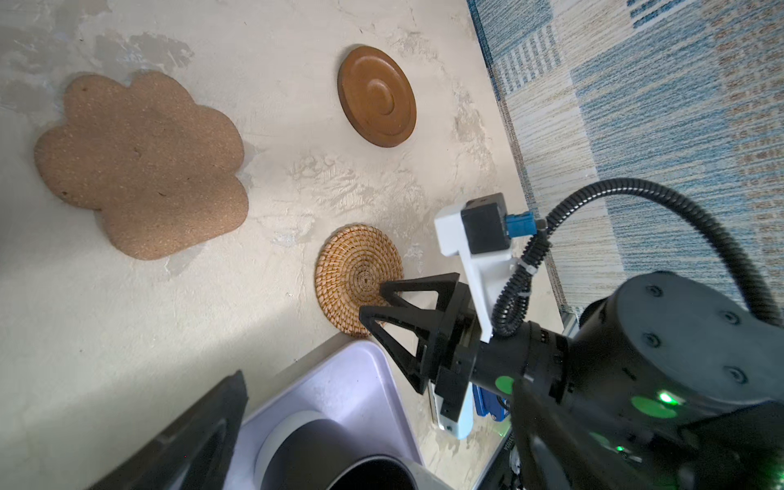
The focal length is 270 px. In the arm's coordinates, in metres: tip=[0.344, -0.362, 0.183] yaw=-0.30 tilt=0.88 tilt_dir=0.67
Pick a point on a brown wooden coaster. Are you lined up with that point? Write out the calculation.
Brown wooden coaster: pixel (374, 89)
Spot straight below the gripper: (259, 342)
Gap right in the image ≈ 0.100 m
Gap up in the image ≈ 0.259 m
Image right, in the arm's axes = (cos(yaw), sin(yaw)) = (cos(-0.30), sin(-0.30)) = (0.955, -0.296)
Image up, in the arm's axes = (-sin(yaw), cos(yaw)) = (0.296, 0.955)
Move = gap right * image right + gap up * image up = 0.100 * (0.955, -0.296) + 0.259 * (0.296, 0.955) = (0.172, 0.218) m
New position = tip + move = (0.344, -0.362) + (0.172, 0.218) = (0.516, -0.144) m
Length of the move = sqrt(0.172^2 + 0.218^2) = 0.278 m
Lined up (within 0.02 m)? 0.278 >= 0.02, so no
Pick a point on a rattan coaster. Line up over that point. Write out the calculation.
Rattan coaster: pixel (360, 261)
Spot straight below the gripper: (259, 342)
Gap right in the image ≈ 0.091 m
Gap up in the image ≈ 0.070 m
Image right, in the arm's axes = (cos(yaw), sin(yaw)) = (cos(-0.30), sin(-0.30)) = (0.955, -0.296)
Image up, in the arm's axes = (-sin(yaw), cos(yaw)) = (0.296, 0.955)
Move = gap right * image right + gap up * image up = 0.091 * (0.955, -0.296) + 0.070 * (0.296, 0.955) = (0.108, 0.040) m
New position = tip + move = (0.344, -0.362) + (0.108, 0.040) = (0.452, -0.322) m
Length of the move = sqrt(0.108^2 + 0.040^2) = 0.115 m
Lined up before moving (within 0.02 m)? 0.115 >= 0.02, so no
